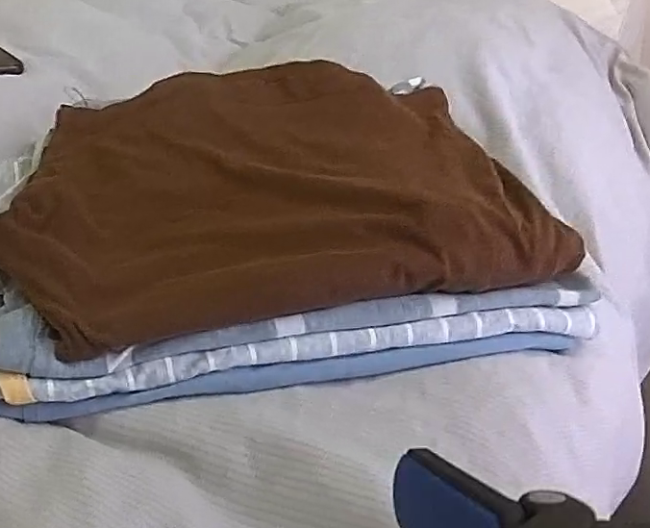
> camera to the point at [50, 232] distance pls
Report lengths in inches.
12.7 inches.
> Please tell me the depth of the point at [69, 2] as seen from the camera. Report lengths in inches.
Roughly 27.6 inches.
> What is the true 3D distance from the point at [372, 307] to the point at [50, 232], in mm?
Roughly 158 millimetres.
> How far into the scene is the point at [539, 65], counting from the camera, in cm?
About 65.1 centimetres from the camera.
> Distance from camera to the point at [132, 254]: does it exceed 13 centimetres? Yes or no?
yes
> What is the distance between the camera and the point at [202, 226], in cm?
Close to 34.3 centimetres.
